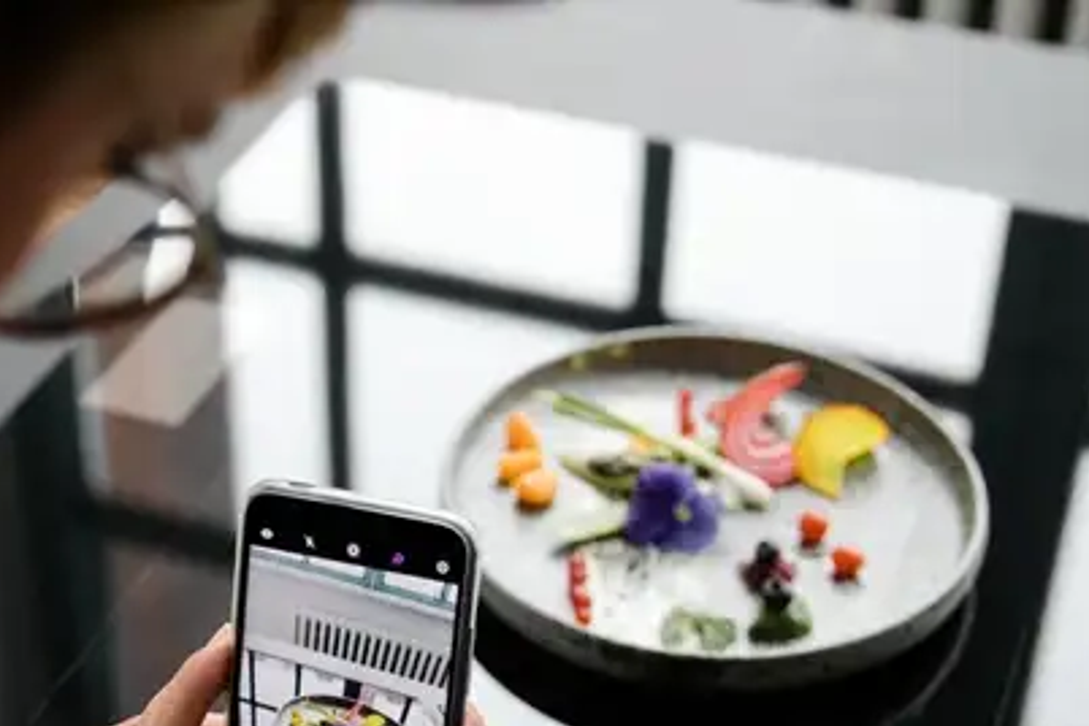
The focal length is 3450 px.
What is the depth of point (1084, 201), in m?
1.535
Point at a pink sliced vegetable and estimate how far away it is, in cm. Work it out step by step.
Position in the image: (754, 426)
Edge pixels: (754, 475), (767, 369)
Apparent size = sqrt((767 - 754)^2 + (475 - 369)^2) = 107 px
True size ≈ 4.2 cm
Depth = focal length * true size / apparent size = 3450 * 4.2 / 107 = 135.4 cm
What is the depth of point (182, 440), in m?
1.426
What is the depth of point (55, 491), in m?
1.397
